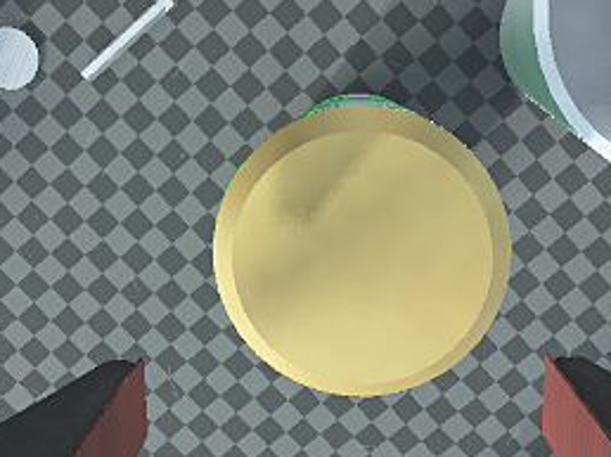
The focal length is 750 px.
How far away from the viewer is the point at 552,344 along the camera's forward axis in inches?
10.55

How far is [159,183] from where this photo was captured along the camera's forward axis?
266 millimetres

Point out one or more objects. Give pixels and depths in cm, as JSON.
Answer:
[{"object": "coin", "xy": [10, 58], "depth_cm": 25.8}, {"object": "hex key", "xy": [136, 27], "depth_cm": 25.1}, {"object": "can", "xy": [361, 247], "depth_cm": 12.9}]

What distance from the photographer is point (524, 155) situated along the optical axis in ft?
0.839

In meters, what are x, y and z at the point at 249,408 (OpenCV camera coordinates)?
(-0.020, 0.067, 0.280)

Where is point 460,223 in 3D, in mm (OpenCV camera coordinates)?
(26, -1, 127)

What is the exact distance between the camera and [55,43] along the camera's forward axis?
25.8cm

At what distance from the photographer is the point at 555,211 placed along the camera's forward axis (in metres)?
0.259

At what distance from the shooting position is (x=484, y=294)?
0.423ft

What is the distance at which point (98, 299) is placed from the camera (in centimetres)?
27.5

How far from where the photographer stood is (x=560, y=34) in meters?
0.243
